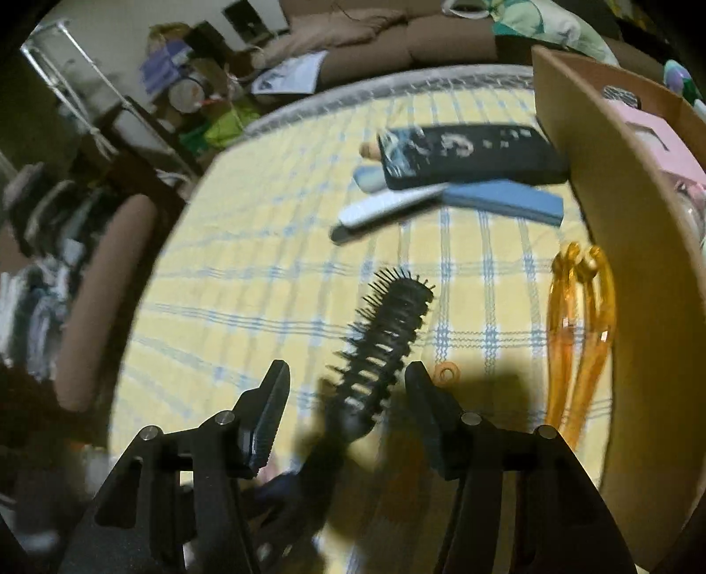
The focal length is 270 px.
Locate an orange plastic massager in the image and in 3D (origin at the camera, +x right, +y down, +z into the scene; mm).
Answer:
[578,336], at (130, 24, 110)

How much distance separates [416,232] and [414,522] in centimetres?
18.0

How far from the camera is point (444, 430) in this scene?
0.072 m

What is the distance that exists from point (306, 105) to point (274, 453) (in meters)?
0.500

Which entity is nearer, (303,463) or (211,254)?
(303,463)

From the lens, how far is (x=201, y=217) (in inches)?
12.96

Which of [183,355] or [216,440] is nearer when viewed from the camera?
[216,440]

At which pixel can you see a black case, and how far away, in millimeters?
[468, 155], 163 millimeters

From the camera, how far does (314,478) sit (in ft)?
0.427

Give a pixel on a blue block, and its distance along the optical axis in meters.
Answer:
(503, 201), 0.156 meters

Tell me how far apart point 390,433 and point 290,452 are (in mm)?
64

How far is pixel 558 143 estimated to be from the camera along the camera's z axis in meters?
0.152

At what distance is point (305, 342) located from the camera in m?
0.174

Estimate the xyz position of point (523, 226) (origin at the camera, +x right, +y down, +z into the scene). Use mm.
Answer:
(119, -46, 152)

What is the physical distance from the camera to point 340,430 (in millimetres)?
139

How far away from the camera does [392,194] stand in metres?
0.180

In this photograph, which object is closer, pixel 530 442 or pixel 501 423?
pixel 530 442

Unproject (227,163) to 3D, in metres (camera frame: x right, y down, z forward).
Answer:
(-0.204, -0.222, 0.393)

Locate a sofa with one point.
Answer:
(397, 44)

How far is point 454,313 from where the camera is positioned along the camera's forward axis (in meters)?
0.147

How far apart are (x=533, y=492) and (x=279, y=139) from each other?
44.4cm

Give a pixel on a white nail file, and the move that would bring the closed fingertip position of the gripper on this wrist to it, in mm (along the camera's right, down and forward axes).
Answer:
(388, 208), offset (27, -95, 48)
